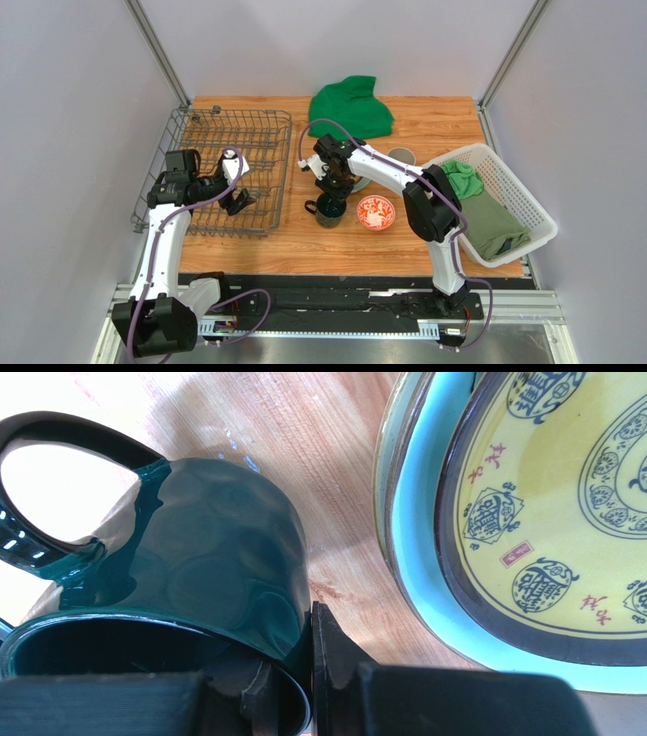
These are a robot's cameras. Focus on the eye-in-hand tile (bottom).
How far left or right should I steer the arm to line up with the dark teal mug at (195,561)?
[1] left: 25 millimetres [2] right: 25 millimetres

1

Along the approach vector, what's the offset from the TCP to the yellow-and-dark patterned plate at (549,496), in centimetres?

1.1 centimetres

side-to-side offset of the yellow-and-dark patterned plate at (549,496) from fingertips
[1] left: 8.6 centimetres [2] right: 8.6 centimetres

2

